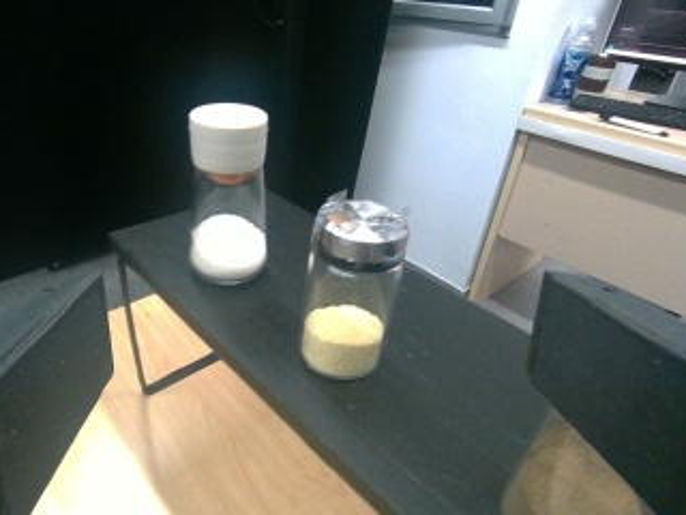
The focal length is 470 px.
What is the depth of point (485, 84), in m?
1.454
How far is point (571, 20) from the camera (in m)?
1.322
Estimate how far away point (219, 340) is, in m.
0.333
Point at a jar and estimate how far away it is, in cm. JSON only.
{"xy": [230, 125], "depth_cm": 31.5}
